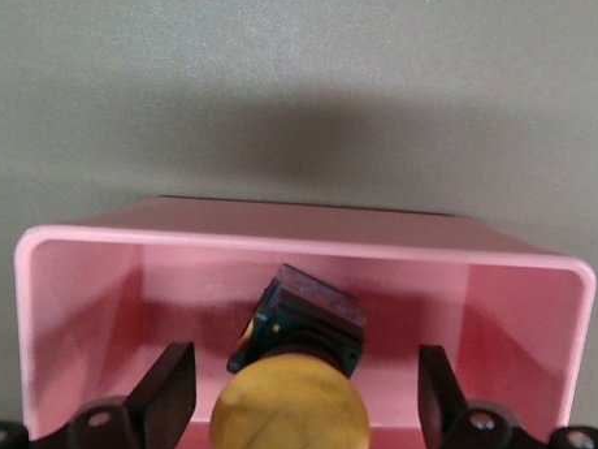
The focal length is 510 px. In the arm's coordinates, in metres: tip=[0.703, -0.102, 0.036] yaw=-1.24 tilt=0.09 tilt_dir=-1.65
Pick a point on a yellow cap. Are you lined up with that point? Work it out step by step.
Yellow cap: pixel (291, 434)
Where the gripper would land: (310, 367)
Error right in the image ≈ -0.006 m
Error up in the image ≈ 0.008 m (measured in the arm's xy plane; from this camera angle, the point appears below the landing spot)
Image right, in the arm's axes = (cos(yaw), sin(yaw)) = (cos(-1.24), sin(-1.24)) = (0.325, -0.946)
Image up, in the arm's axes = (-sin(yaw), cos(yaw)) = (0.946, 0.325)
Move = error right × image right + error up × image up = -0.006 × (0.325, -0.946) + 0.008 × (0.946, 0.325) = (0.006, 0.008) m
Target = tip + move = (0.703, -0.102) + (0.006, 0.008) = (0.709, -0.094) m
Distance to move = √(0.006² + 0.008²) = 0.010 m
Lined up (within 0.02 m)? 0.010 < 0.02, so yes
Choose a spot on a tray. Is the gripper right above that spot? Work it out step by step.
Tray: pixel (69, 299)
Where the gripper would land: (310, 367)
Error right in the image ≈ -0.065 m
Error up in the image ≈ 0.033 m
Image right, in the arm's axes = (cos(yaw), sin(yaw)) = (cos(-1.24), sin(-1.24)) = (0.325, -0.946)
Image up, in the arm's axes = (-sin(yaw), cos(yaw)) = (0.946, 0.325)
Move = error right × image right + error up × image up = -0.065 × (0.325, -0.946) + 0.033 × (0.946, 0.325) = (0.010, 0.072) m
Target = tip + move = (0.703, -0.102) + (0.010, 0.072) = (0.713, -0.030) m
Distance to move = √(0.010² + 0.072²) = 0.073 m
Lined up (within 0.02 m)? 0.073 ≥ 0.02, so no
